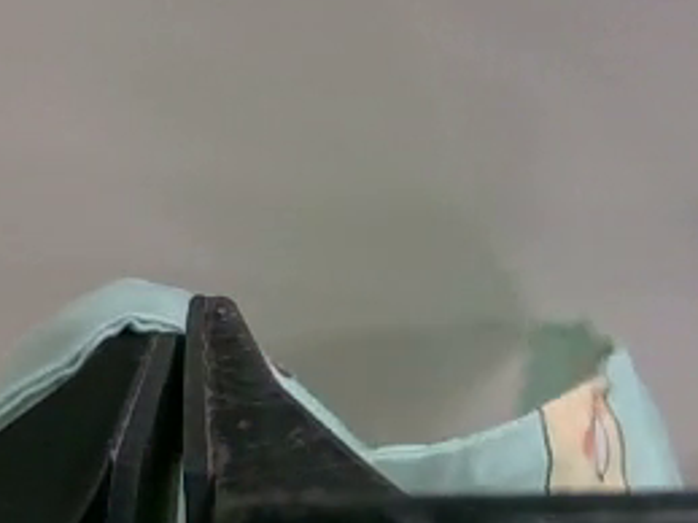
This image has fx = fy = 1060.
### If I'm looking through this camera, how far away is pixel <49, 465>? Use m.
0.084 m.

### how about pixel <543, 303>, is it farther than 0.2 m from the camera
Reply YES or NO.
YES.

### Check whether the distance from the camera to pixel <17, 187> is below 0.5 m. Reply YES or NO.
YES.

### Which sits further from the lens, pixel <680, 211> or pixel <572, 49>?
Pixel <680, 211>.

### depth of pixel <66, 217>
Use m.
0.415 m.

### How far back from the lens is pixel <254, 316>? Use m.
0.495 m.

